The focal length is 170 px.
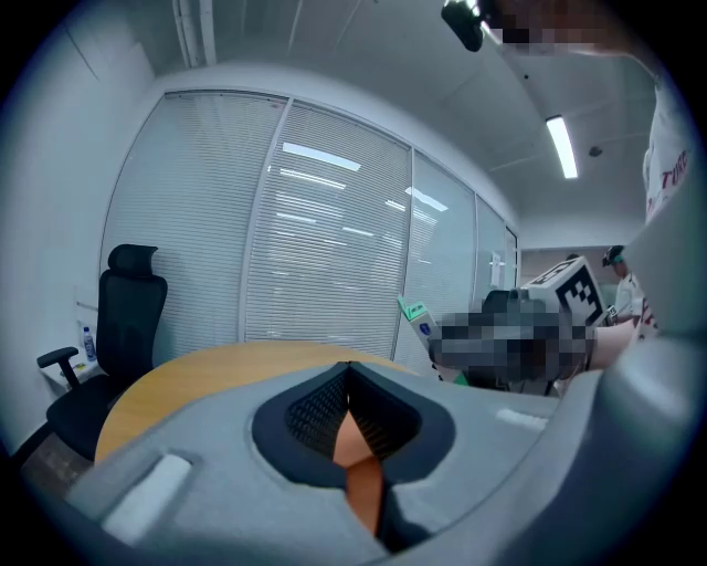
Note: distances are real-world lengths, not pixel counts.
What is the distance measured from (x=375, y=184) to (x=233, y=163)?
0.980m

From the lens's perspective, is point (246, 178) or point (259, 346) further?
point (246, 178)

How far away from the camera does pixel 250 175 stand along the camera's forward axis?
0.818m

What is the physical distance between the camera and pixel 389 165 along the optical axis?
47.21 inches

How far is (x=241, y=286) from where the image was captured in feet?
2.748

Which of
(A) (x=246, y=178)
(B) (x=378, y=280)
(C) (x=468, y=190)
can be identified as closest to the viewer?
(A) (x=246, y=178)

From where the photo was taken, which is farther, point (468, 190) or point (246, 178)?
point (468, 190)

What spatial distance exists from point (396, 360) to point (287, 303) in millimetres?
996

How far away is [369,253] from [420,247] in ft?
1.666

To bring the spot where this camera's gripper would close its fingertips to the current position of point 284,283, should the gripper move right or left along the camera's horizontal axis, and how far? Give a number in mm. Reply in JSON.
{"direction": "left", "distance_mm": 411}

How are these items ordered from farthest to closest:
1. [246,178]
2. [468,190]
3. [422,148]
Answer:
[468,190] → [422,148] → [246,178]

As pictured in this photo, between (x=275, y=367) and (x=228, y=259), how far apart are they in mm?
659

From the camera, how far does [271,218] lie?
0.890 meters

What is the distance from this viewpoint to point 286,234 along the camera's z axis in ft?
3.063

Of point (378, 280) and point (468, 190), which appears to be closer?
point (378, 280)

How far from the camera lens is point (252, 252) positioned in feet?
2.828

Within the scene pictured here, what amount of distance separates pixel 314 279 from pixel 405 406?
3.257ft

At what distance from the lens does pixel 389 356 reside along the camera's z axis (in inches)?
50.79

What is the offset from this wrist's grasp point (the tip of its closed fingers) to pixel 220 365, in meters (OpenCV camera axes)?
(-0.498, 0.259, 0.375)

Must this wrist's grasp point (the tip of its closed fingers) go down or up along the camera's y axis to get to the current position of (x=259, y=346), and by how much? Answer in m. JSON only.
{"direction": "down", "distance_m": 0.267}

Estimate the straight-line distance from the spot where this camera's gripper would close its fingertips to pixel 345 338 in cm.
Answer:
107.0

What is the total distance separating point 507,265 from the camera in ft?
7.316

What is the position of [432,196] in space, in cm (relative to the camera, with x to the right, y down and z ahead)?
(76.6, -81.9, 141.0)

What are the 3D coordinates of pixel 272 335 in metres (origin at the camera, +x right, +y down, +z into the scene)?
(-0.484, 0.327, 0.924)

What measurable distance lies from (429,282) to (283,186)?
1362 mm

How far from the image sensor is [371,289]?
3.888 feet

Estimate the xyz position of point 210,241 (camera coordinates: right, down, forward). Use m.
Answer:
(-0.805, -0.226, 0.764)
